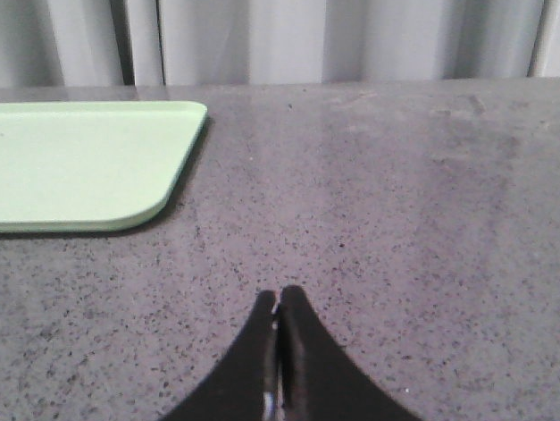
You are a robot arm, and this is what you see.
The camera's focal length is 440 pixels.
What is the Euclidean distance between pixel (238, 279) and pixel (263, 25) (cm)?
46.0
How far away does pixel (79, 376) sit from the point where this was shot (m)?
0.193
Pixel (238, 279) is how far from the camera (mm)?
247
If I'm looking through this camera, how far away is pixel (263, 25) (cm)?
60.2
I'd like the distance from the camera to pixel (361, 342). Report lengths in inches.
8.1
